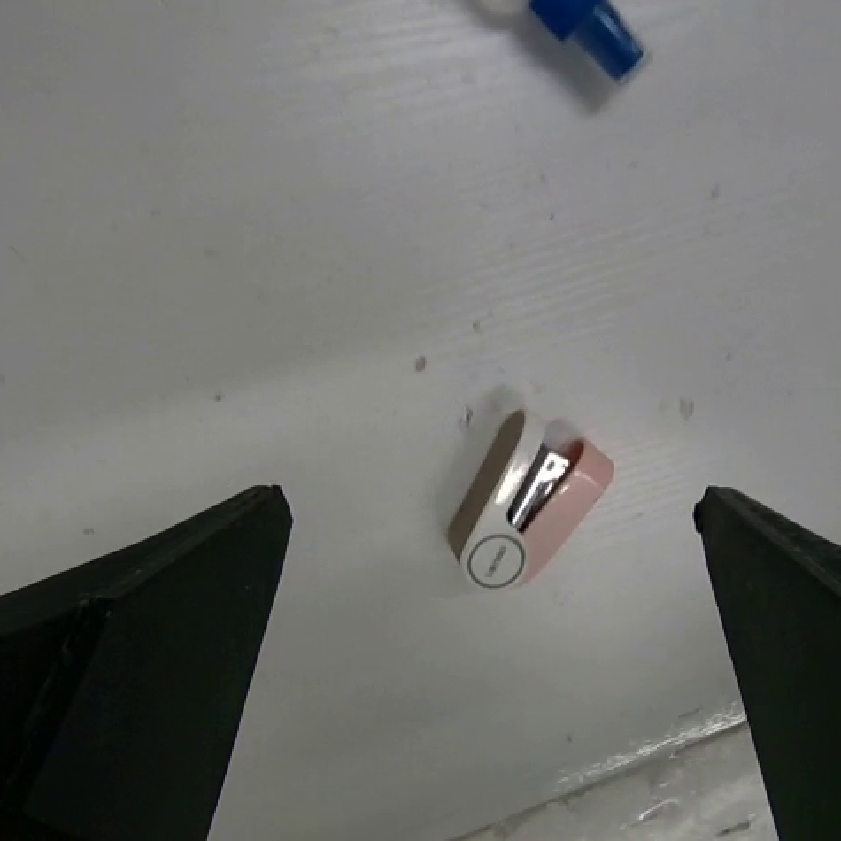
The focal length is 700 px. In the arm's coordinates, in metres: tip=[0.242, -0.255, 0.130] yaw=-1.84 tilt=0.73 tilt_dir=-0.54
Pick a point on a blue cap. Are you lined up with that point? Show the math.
Blue cap: at (604, 30)
Going straight down, the gripper lands at: (434, 414)
Gap right in the image ≈ 0.055 m
Gap up in the image ≈ 0.127 m
Image right, in the arm's axes = (cos(yaw), sin(yaw)) = (cos(-1.84), sin(-1.84)) = (-0.266, -0.964)
Image up, in the arm's axes = (-sin(yaw), cos(yaw)) = (0.964, -0.266)
Move = gap right * image right + gap up * image up = 0.055 * (-0.266, -0.964) + 0.127 * (0.964, -0.266) = (0.108, -0.087) m
Goal = tip + move = (0.242, -0.255) + (0.108, -0.087) = (0.350, -0.342) m
Distance to move = sqrt(0.108^2 + (-0.087)^2) = 0.139 m
Lined up (within 0.02 m)? 0.139 >= 0.02, so no
